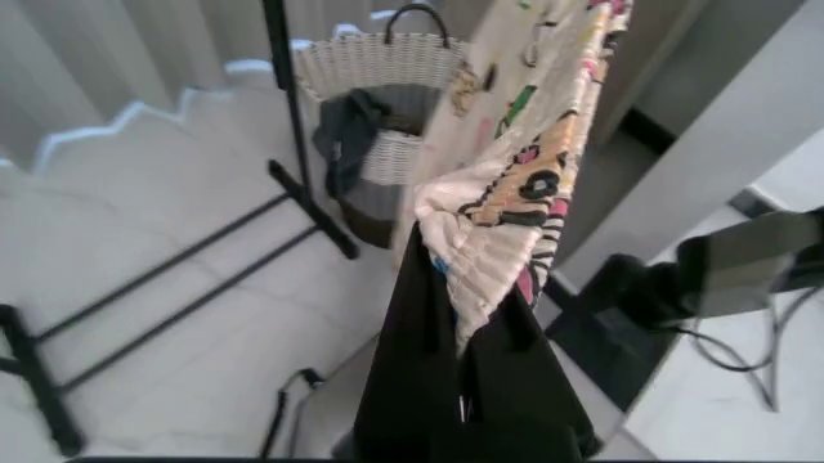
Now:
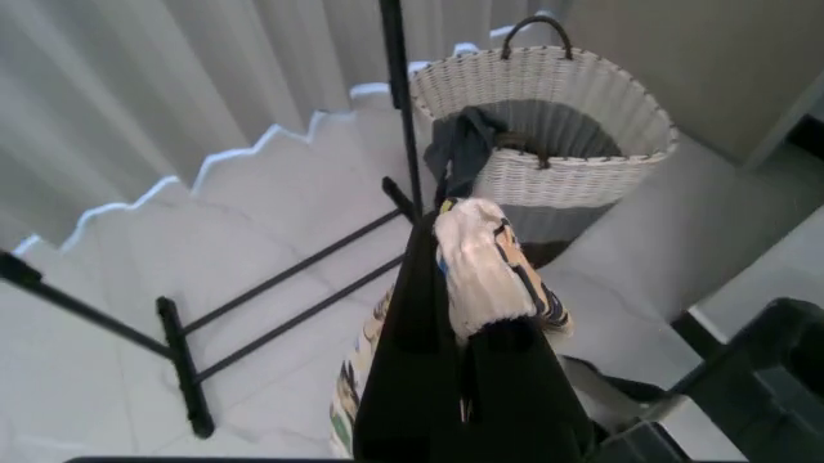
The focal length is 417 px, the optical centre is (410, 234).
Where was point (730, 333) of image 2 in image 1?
[581, 286]
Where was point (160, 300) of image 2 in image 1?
[2, 309]
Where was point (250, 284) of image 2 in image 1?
[120, 281]
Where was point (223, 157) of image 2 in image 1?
[72, 137]
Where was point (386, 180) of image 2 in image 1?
[272, 163]
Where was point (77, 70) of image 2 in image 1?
out of view
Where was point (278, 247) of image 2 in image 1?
[152, 238]
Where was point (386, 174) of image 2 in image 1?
[271, 156]
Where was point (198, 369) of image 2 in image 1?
[61, 381]
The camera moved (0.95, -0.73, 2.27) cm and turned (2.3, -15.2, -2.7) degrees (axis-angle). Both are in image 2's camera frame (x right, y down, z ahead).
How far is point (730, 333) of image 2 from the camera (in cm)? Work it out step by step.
Same point in image 1: (581, 286)
Lens distortion: small
With the camera's turn undone = (581, 286) rotated by (-2.3, 15.2, 2.7) degrees = (728, 326)
Shift in y = 326 − 333 = -7 px, too small to triangulate
Estimated depth ≈ 85.8 cm
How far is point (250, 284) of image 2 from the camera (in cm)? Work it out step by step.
Same point in image 1: (120, 281)
Lens distortion: small
With the camera's turn undone = (120, 281) rotated by (-2.3, 15.2, 2.7) degrees = (259, 281)
Shift in x = 259 − 250 = 9 px, too small to triangulate
Estimated depth ≈ 114.6 cm
